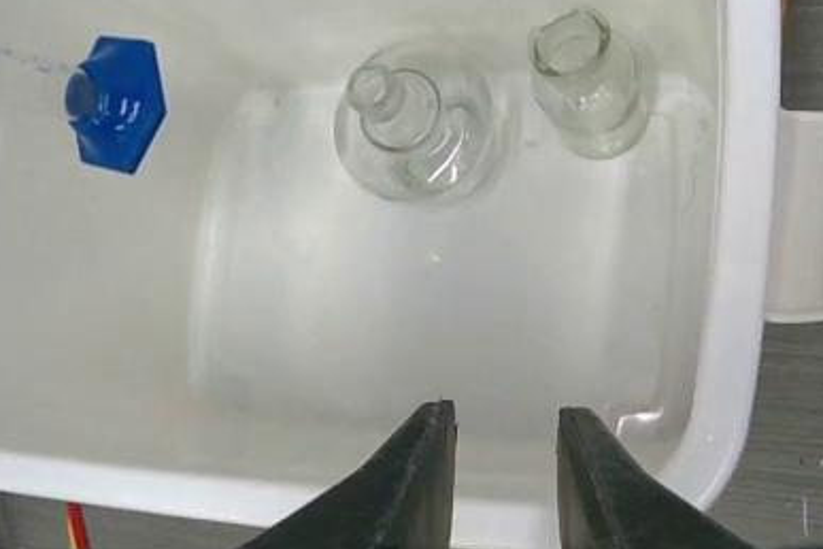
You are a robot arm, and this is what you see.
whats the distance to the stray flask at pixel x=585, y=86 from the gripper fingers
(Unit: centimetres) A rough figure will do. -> 23 cm.
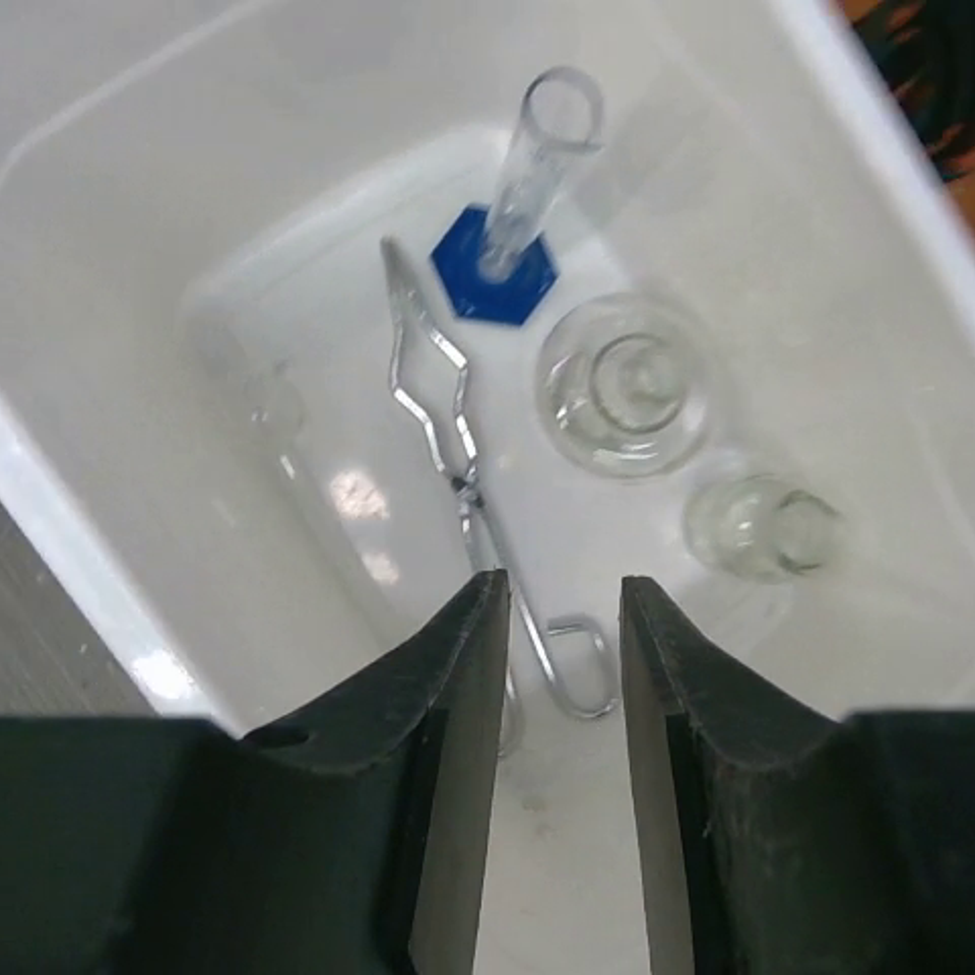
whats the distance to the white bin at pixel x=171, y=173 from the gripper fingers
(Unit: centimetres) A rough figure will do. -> 22 cm.
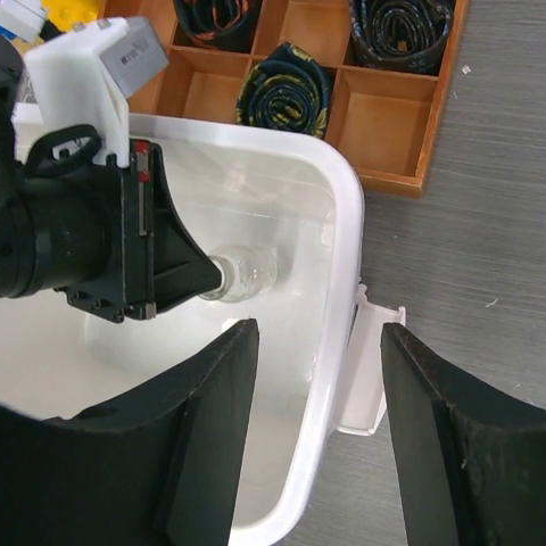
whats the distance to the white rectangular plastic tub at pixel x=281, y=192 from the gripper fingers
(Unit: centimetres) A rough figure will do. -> 21 cm.
